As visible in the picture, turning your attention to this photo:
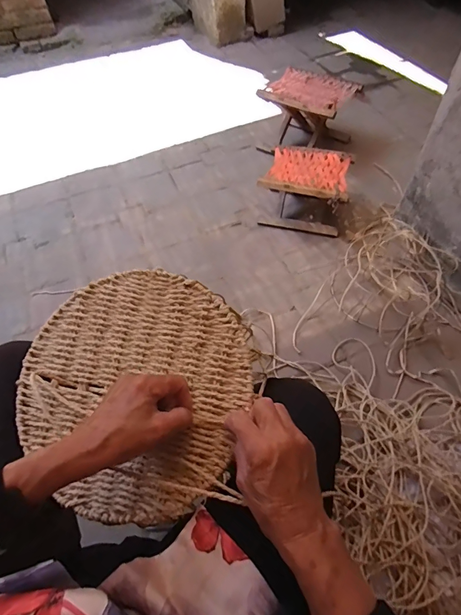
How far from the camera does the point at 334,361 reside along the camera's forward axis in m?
1.01

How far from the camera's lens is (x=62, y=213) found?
1.40 m

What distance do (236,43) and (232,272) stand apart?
1938 millimetres

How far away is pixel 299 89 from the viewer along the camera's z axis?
1.43m

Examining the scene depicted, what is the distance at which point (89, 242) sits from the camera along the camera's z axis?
130.3 cm

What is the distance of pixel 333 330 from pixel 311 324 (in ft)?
0.22

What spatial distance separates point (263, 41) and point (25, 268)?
2.18 meters

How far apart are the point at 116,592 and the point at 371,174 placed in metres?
1.65

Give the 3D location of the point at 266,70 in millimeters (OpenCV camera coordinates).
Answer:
(212, -1392, 2152)

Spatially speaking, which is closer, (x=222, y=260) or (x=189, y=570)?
(x=189, y=570)

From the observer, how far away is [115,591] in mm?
327

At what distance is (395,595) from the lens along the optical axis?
2.197 ft

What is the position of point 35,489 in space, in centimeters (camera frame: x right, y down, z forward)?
(-15.5, 14.5, 28.7)

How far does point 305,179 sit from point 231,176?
412 mm

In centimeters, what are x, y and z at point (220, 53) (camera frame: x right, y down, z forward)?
(-6.6, -157.8, 227.0)

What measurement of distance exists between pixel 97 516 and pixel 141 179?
54.57 inches

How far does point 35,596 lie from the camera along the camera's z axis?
9.85 inches

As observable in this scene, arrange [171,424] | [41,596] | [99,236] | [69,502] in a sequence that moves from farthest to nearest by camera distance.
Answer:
[99,236] → [69,502] → [171,424] → [41,596]

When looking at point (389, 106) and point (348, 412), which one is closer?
point (348, 412)

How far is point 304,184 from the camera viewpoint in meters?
1.16

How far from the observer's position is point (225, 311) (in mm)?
439

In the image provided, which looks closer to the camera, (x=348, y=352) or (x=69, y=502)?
(x=69, y=502)

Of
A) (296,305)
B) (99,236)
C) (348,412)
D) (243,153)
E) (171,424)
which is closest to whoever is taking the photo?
(171,424)
